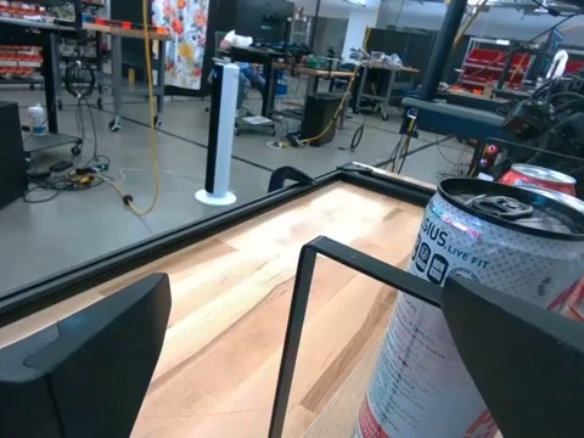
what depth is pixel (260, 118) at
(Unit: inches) 158.8 inches
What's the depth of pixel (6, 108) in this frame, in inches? 79.6 inches
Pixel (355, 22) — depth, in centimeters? 458.0 centimeters
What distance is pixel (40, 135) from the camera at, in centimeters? 275.5 centimeters
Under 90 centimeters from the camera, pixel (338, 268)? yes
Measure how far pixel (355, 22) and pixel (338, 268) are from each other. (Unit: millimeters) 4749 millimeters
